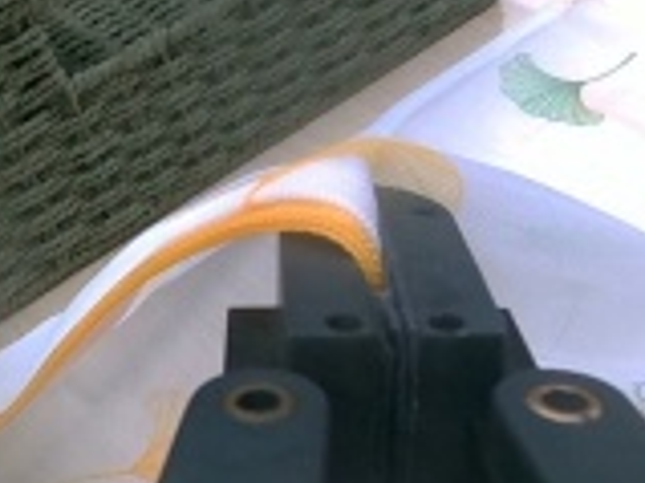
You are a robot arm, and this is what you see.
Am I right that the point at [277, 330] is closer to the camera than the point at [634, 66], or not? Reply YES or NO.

YES.

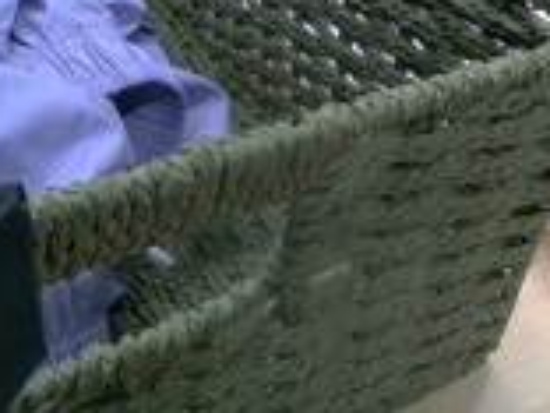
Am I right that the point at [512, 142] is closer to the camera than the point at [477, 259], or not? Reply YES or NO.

YES.

